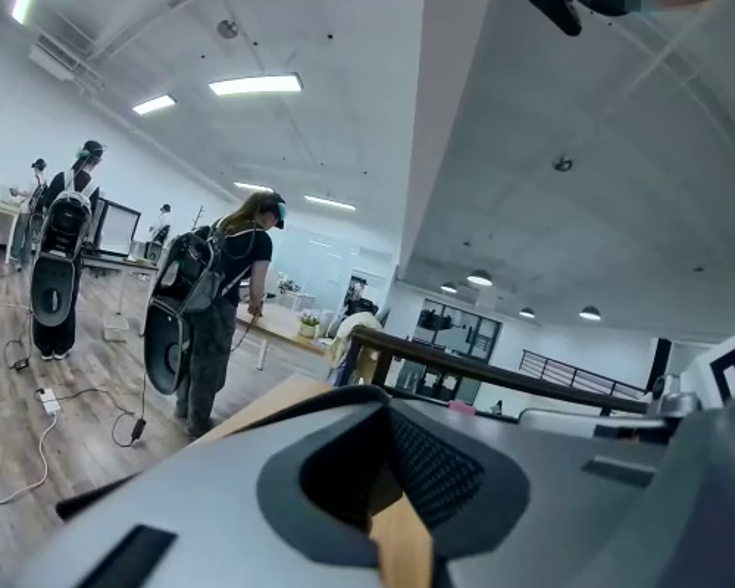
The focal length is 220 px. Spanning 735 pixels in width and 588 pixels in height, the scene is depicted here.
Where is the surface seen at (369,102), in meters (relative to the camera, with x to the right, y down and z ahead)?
(0.004, -2.672, 2.505)

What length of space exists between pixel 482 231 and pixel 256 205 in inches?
180.74

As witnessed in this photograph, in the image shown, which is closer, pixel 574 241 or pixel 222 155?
pixel 574 241

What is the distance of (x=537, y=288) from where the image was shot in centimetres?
564.5

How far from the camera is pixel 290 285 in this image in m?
4.525

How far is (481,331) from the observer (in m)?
6.114

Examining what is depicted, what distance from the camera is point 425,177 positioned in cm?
153.3

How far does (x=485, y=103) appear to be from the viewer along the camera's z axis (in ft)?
5.767

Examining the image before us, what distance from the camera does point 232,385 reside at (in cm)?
190.5

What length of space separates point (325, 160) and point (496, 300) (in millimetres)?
5906

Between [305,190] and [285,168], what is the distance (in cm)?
81.9

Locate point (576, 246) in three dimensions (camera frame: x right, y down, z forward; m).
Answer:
(4.260, -0.967, 3.410)

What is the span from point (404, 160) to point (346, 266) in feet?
9.007

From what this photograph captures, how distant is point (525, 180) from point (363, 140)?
270.5cm

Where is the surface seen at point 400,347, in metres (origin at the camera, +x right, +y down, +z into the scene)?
(0.142, 0.234, 0.939)

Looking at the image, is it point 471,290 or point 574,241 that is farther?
point 471,290

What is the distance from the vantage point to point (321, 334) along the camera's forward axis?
1.520m

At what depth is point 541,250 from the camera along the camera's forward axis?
4129 millimetres

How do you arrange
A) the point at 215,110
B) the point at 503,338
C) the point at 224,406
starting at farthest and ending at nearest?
1. the point at 503,338
2. the point at 215,110
3. the point at 224,406

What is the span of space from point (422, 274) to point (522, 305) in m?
3.218

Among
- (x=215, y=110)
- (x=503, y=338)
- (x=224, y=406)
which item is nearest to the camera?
(x=224, y=406)

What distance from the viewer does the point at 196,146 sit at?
4.034m

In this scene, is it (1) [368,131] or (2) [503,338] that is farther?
(2) [503,338]
